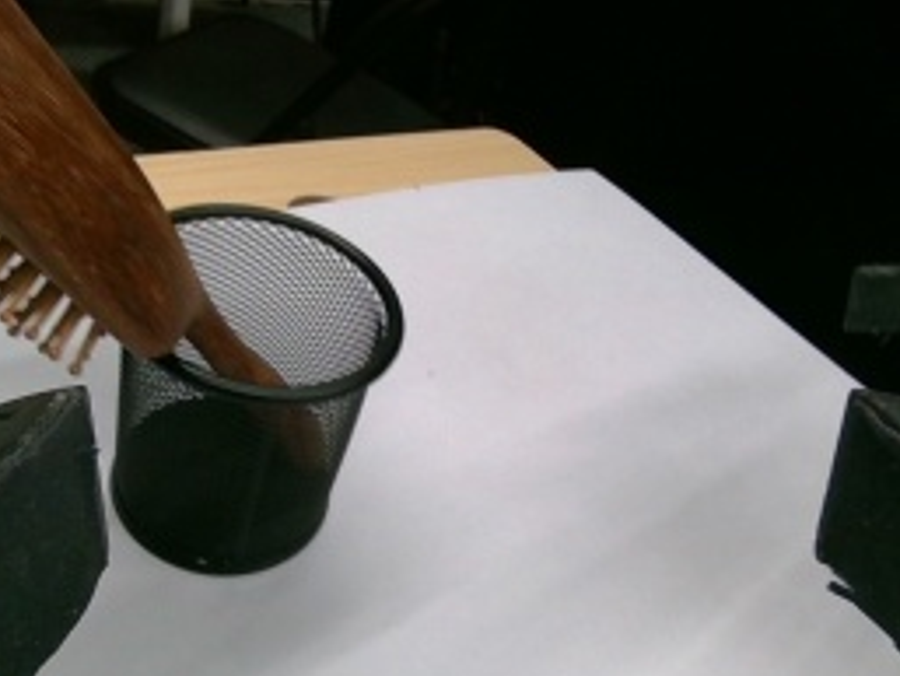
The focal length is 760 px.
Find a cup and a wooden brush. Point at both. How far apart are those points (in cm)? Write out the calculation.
Cup: pixel (229, 446), depth ~ 22.6 cm
Wooden brush: pixel (22, 204), depth ~ 14.4 cm
Gap across the image ~ 5.3 cm
Depth gap = 22.6 - 14.4 = 8.2 cm
Distance = sqrt(gap across the image**2 + depth gap**2) = sqrt(5.3**2 + 8.2**2) = 9.8 cm
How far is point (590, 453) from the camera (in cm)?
37.9
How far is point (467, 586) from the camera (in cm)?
30.3
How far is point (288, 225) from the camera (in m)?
0.263
